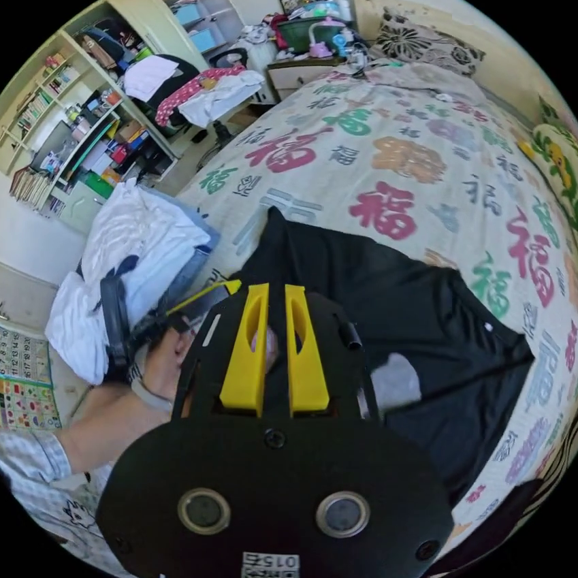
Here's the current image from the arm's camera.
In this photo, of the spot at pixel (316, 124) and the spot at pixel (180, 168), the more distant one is the spot at pixel (180, 168).
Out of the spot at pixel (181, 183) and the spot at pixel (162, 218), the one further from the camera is the spot at pixel (181, 183).
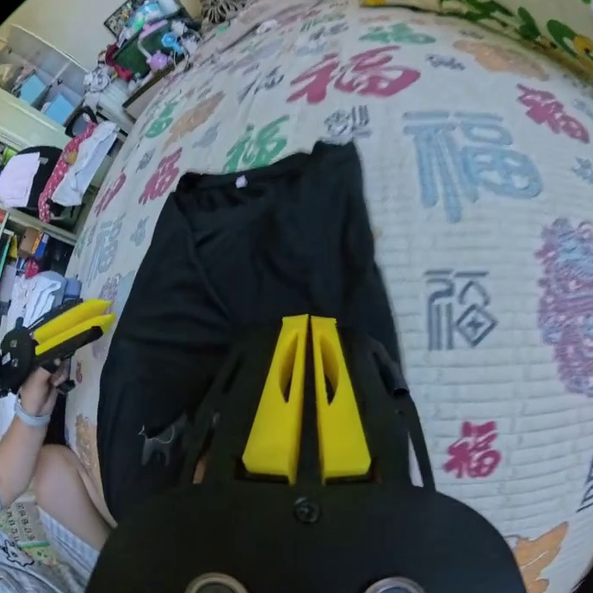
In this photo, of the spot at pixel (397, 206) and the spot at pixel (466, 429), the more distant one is the spot at pixel (397, 206).
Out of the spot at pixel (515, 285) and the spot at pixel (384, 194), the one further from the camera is the spot at pixel (384, 194).
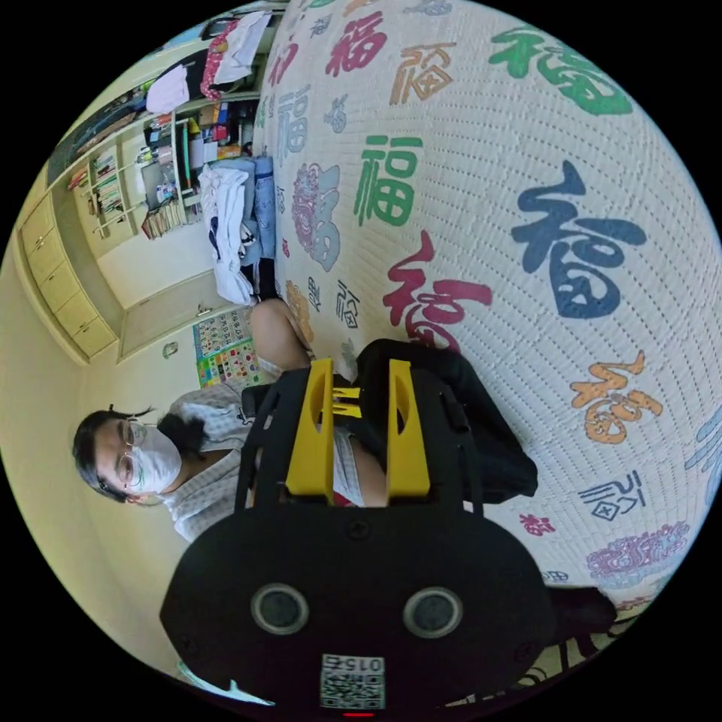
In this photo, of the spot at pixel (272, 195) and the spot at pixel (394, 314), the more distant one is the spot at pixel (272, 195).
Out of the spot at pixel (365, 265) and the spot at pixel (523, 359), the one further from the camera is the spot at pixel (365, 265).
